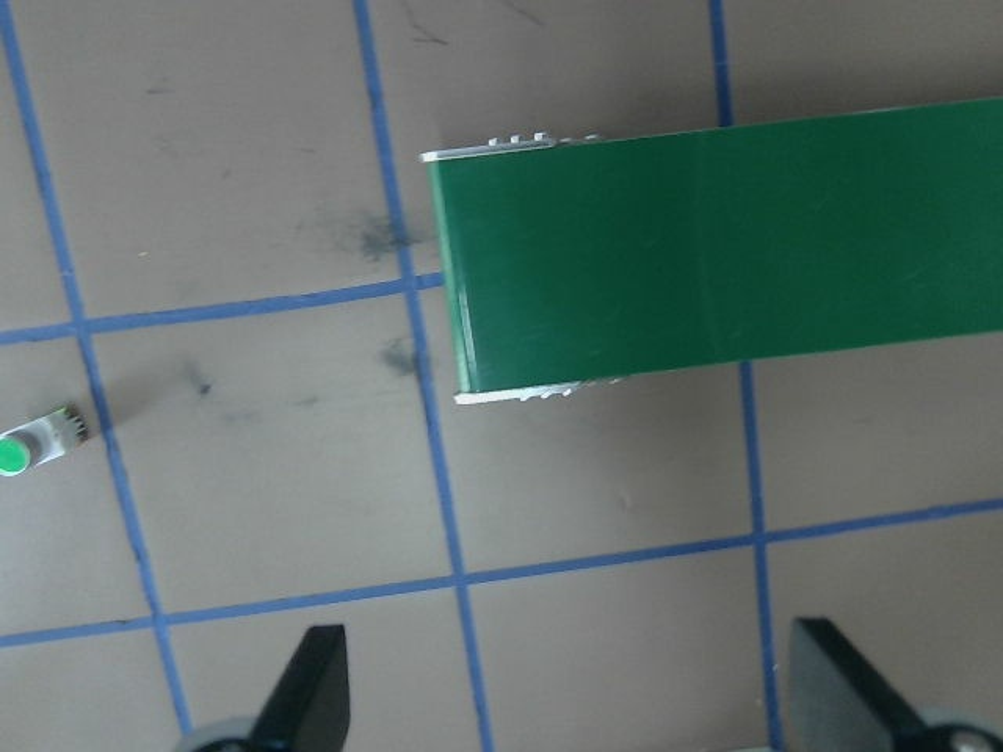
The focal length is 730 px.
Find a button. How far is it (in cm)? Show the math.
Position in the image: (30, 445)
Edges: (31, 422), (49, 461)
Apparent size = √((49 - 31)² + (461 - 422)²) = 43 px
Real size ≈ 3.0 cm
Depth = focal length × real size / apparent size = 730 × 3.0 / 43 = 50.9 cm
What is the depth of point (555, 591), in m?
0.580
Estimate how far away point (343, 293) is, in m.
0.530
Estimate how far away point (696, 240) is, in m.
0.459
